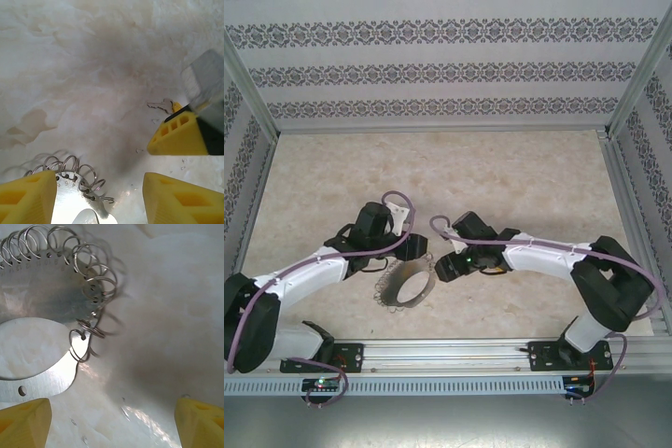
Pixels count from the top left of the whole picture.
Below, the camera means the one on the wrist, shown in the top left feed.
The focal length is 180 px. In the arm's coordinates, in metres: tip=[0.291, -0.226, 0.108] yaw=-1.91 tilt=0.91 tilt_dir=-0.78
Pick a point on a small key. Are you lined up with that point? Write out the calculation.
Small key: pixel (165, 105)
Spot straight below the gripper: (51, 178)
Error right in the image ≈ 0.155 m
Error up in the image ≈ 0.102 m
Image right, in the arm's axes = (cos(yaw), sin(yaw)) = (cos(-1.91), sin(-1.91)) = (-0.333, -0.943)
Image up, in the arm's axes = (-sin(yaw), cos(yaw)) = (0.943, -0.333)
Move = error right × image right + error up × image up = 0.155 × (-0.333, -0.943) + 0.102 × (0.943, -0.333) = (0.045, -0.180) m
Goal = tip + move = (0.291, -0.226) + (0.045, -0.180) = (0.336, -0.406) m
Length of the move = √(0.045² + (-0.180)²) = 0.186 m
Lined up (within 0.02 m)? 0.186 ≥ 0.02, so no
